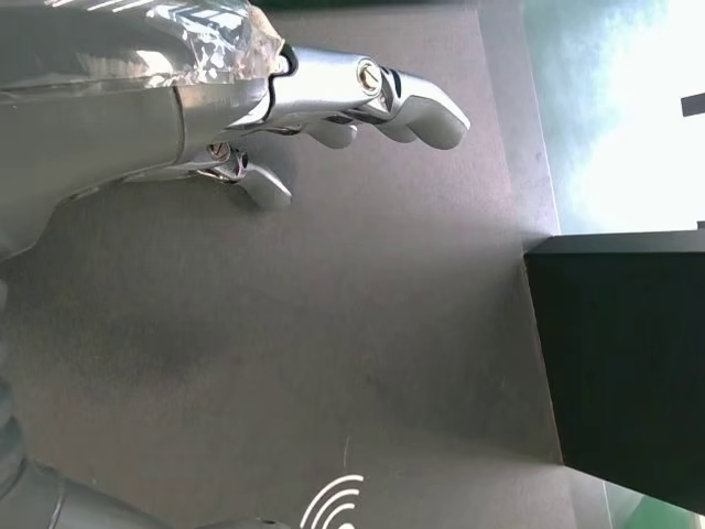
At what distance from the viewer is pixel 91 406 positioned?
124 millimetres

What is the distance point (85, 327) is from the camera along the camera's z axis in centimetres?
12.3

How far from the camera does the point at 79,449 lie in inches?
4.78

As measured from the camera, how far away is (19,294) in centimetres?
11.3
